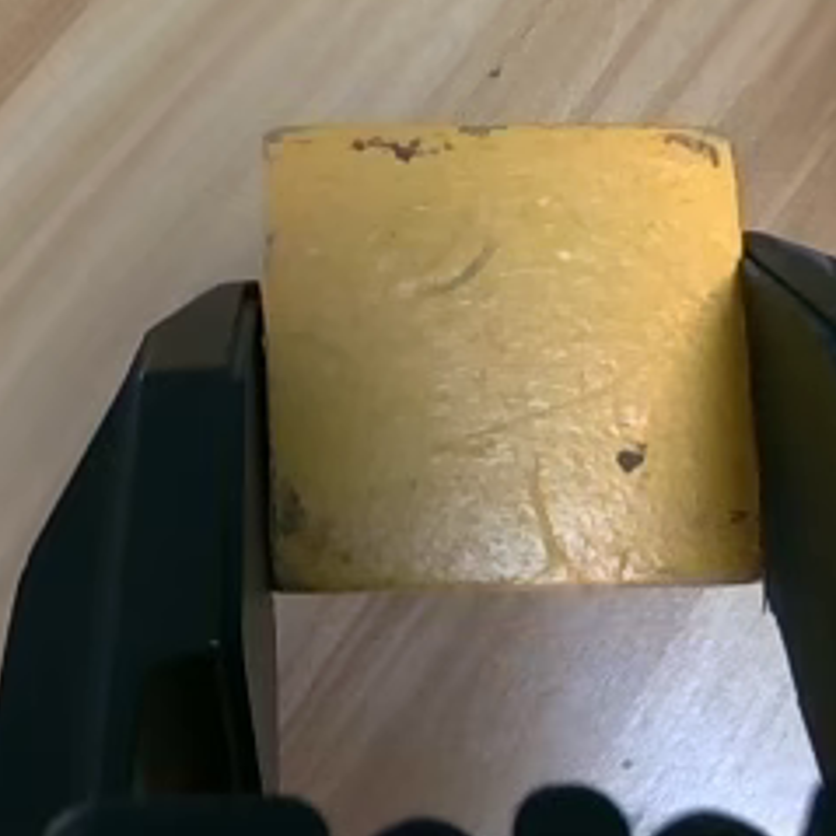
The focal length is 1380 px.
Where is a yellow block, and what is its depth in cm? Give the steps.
Pixel: (508, 355)
Edge pixels: (502, 129), (514, 587)
Apparent size = sqrt((514 - 502)**2 + (587 - 129)**2) = 458 px
Physical size ~ 3.7 cm
Depth = focal length * physical size / apparent size = 1380 * 3.7 / 458 = 11.1 cm
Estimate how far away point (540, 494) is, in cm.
10.7
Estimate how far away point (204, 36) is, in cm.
23.8
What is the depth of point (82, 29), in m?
0.239
